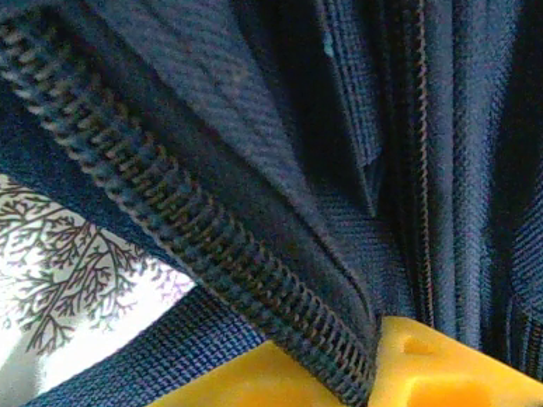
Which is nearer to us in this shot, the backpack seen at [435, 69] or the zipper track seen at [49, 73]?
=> zipper track
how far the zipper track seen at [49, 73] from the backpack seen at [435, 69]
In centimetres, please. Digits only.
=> 5
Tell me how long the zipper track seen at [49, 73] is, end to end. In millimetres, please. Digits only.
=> 58
